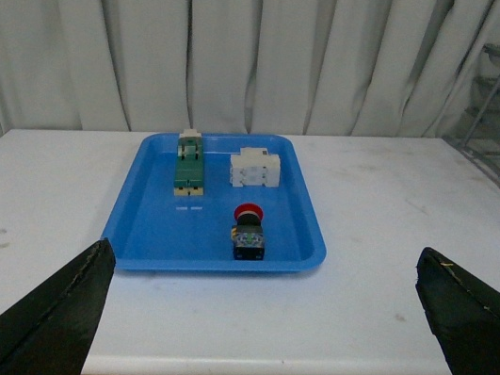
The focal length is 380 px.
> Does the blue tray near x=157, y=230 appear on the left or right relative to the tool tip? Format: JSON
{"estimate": "left"}
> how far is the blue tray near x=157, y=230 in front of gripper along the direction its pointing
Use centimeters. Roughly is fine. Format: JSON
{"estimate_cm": 31}
